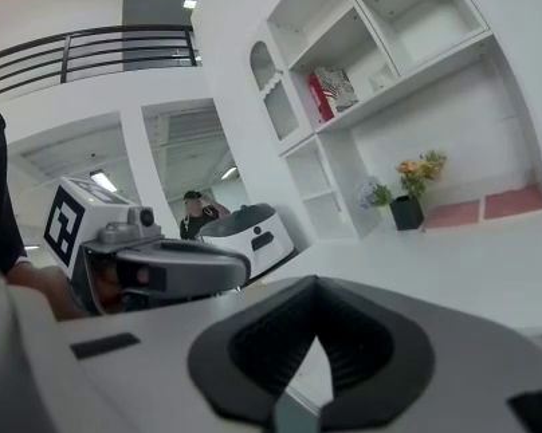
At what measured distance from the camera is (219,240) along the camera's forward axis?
1337 millimetres

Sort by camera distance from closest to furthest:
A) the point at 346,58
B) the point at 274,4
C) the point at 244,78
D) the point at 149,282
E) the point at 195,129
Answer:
1. the point at 149,282
2. the point at 346,58
3. the point at 274,4
4. the point at 244,78
5. the point at 195,129

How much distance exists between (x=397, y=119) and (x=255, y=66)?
2.639 ft

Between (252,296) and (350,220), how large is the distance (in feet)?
2.64

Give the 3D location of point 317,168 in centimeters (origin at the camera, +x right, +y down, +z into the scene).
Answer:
(26.4, -28.0, 113.4)

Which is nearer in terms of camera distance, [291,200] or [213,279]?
[213,279]

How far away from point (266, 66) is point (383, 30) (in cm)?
63.8

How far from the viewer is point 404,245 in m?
0.59

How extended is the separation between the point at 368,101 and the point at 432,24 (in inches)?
16.63

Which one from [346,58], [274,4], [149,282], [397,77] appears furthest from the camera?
[274,4]

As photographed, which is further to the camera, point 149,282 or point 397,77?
point 397,77

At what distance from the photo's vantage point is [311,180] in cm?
110.2

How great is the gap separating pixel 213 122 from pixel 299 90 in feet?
8.56

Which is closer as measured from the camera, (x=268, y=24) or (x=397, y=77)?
(x=397, y=77)

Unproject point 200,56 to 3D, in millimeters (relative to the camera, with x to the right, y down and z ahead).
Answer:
(-998, -1938, 2107)

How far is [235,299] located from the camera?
97mm

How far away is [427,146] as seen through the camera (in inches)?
24.47

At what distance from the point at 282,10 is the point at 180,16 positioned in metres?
2.96

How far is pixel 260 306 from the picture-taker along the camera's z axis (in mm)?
88

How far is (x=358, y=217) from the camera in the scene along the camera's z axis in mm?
848

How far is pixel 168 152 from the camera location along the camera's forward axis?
3316 mm

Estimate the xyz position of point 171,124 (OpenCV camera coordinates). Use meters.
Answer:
(-1.417, -1.200, 2.568)

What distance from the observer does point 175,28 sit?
2.11 metres
